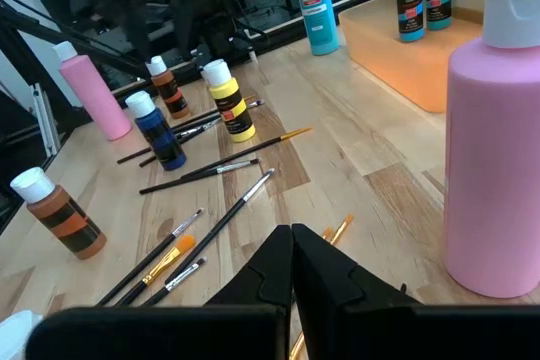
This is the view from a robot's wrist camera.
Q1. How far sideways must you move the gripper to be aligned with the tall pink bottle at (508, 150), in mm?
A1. right: 87 millimetres

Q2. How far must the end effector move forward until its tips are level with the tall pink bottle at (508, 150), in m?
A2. 0.029 metres

